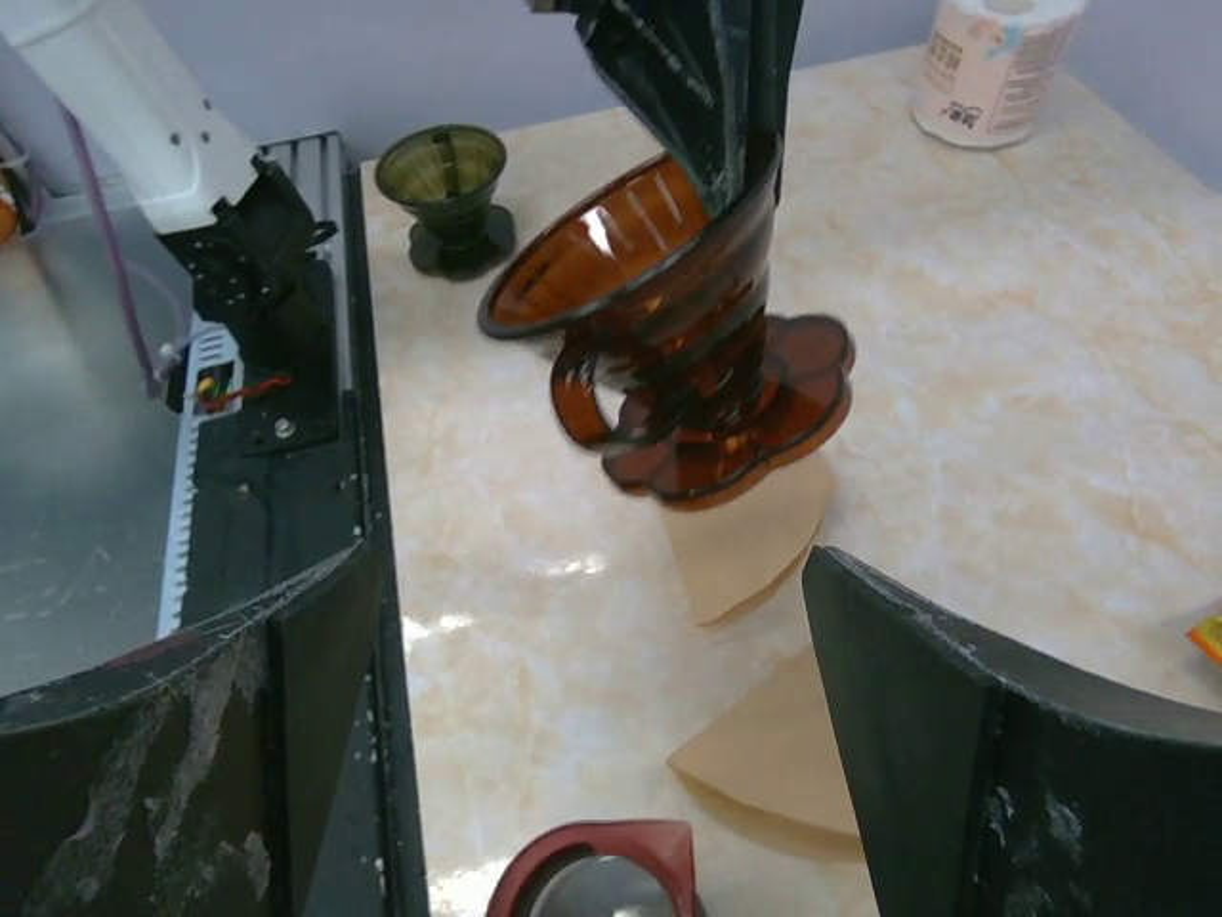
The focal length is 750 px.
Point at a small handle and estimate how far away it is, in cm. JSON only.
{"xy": [575, 400], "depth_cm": 20.1}
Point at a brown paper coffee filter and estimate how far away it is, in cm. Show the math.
Position in the image: (736, 549)
Edges: (680, 571), (821, 516)
Size in pixels = √((821 - 680)² + (571 - 516)²) = 151 px
True size ≈ 9.1 cm
Depth = focal length · true size / size in pixels = 750 · 9.1 / 151 = 45.2 cm
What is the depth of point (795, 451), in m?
0.225
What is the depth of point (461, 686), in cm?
42.8
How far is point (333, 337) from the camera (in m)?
0.588
